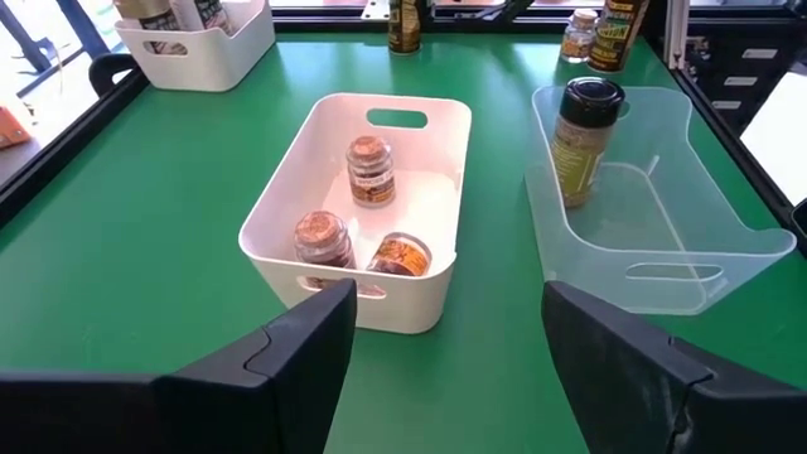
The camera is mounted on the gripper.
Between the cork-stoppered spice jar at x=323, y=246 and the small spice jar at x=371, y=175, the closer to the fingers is the cork-stoppered spice jar.
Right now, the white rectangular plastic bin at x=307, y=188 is 26.0 centimeters from the gripper tips.
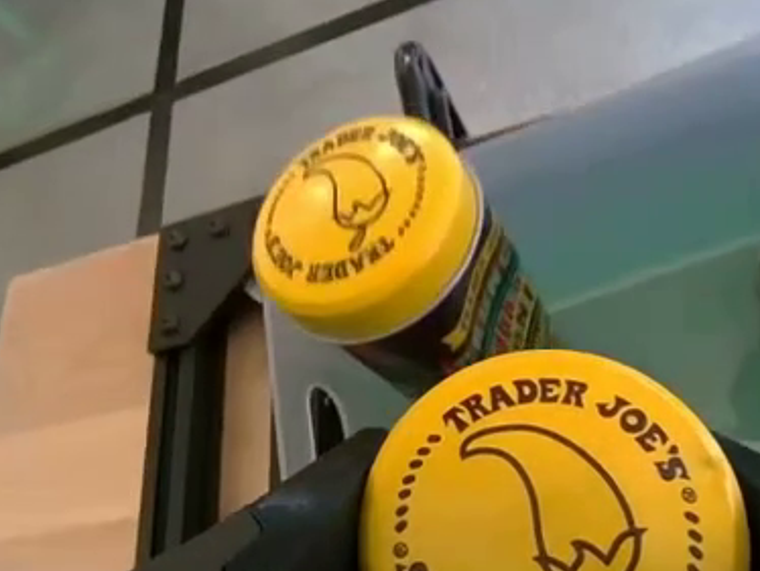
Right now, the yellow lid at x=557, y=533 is 3.1 centimeters from the gripper tips.
